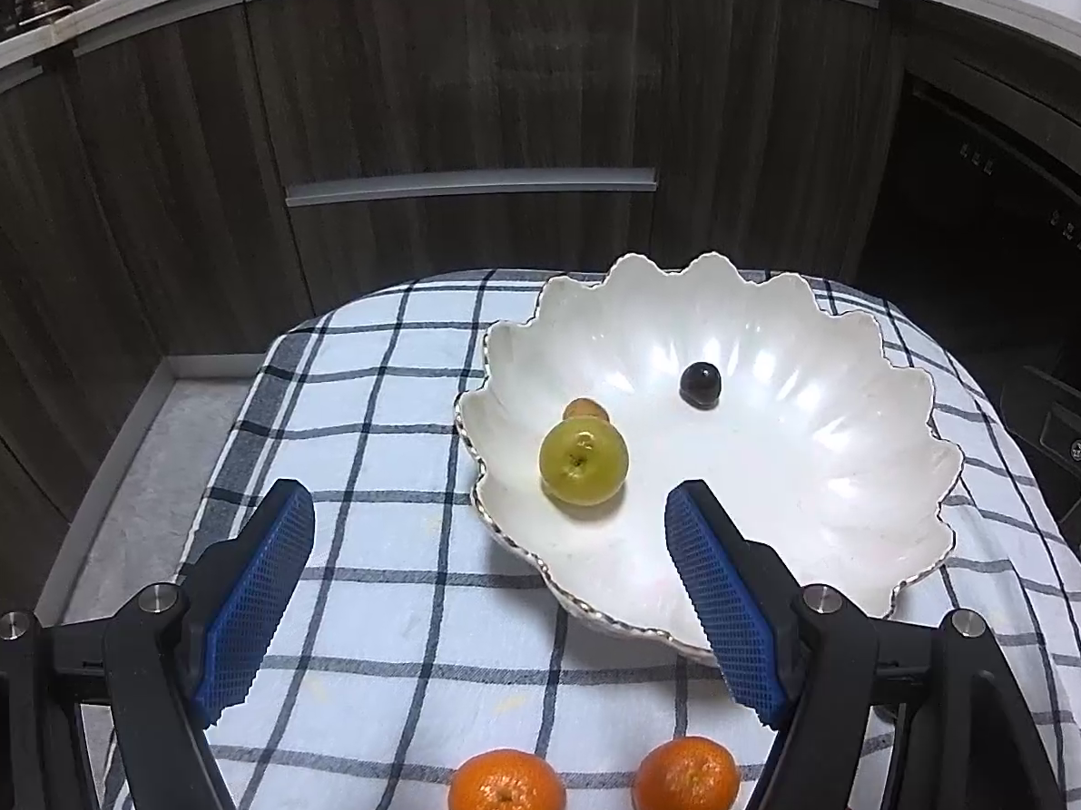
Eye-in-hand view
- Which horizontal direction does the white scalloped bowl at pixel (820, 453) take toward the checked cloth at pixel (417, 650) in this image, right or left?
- left
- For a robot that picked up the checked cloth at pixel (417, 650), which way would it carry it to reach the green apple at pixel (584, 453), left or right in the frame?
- right
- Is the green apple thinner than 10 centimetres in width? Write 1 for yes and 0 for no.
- 1
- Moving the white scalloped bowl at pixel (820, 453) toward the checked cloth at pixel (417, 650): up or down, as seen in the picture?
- down
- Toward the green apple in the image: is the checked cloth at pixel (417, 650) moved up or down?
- up
